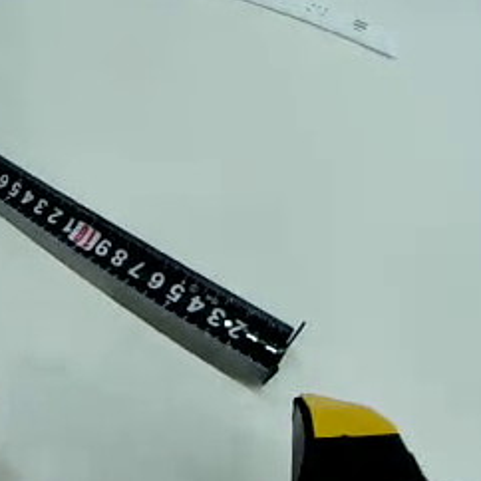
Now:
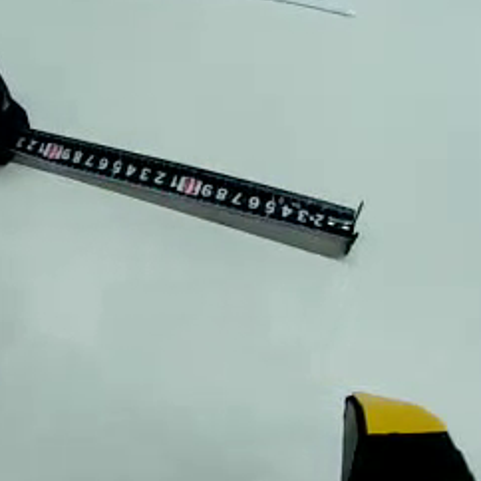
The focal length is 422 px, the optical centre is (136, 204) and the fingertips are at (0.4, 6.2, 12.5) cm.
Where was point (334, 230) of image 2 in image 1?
[254, 351]
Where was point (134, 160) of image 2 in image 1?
[34, 186]
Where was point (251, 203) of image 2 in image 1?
[152, 281]
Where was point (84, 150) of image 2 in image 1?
out of view
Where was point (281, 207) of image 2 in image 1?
[190, 297]
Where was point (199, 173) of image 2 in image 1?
[100, 223]
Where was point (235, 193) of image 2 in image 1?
[136, 262]
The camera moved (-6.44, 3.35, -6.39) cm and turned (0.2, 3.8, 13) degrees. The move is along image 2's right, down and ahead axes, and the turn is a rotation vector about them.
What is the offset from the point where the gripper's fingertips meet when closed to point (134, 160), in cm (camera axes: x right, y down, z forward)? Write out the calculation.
Same point in image 1: (34, 186)
Lens distortion: small
Without the rotation = (34, 186) rotated by (-0.2, -3.8, -13) degrees = (3, 214)
Disparity in x = 3 - 134 = -131 px
Pixels from centre = 3 - 136 = -133 px
Depth = (focal length * move right - pixels from centre * move ahead) / disparity = (422 * (-6.44) - (-133) * (-6.39)) / (-131) = (-2717.68 - 849.87) / (-131) = -3567.55 / (-131) = 27.2 cm
Right of the camera = (x - centre x) * depth / focal length = (134 - 136) * 27.2 / 422 = -0.1 cm
Down from the camera = (y - centre y) * depth / focal length = (160 - 204) * 27.2 / 422 = -2.8 cm
From the fingertips = (right, down, depth) - fingertips = (-0.1, -2.8, 27.2) - (0.4, 6.2, 12.5) = (-0.5, -9.0, 14.7) cm
Between the fingers? no
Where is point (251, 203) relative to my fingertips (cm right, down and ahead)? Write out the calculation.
Same point in image 1: (152, 281)
Lens distortion: small
Without the rotation = (152, 281) rotated by (-0.2, -3.8, -13) degrees = (141, 280)
Disparity in x = 141 - 251 = -110 px
Pixels from centre = 141 - 136 = 5 px
Depth = (focal length * move right - pixels from centre * move ahead) / disparity = (422 * (-6.44) - 5 * (-6.39)) / (-110) = (-2717.68 - (-31.95)) / (-110) = -2685.73 / (-110) = 24.4 cm
Right of the camera ~ 6.9 cm
Down from the camera ~ 0.0 cm
From the fingertips = (right, down, depth) - fingertips = (6.9, 0.0, 24.4) - (0.4, 6.2, 12.5) = (6.5, -6.2, 11.9) cm
Between the fingers? no
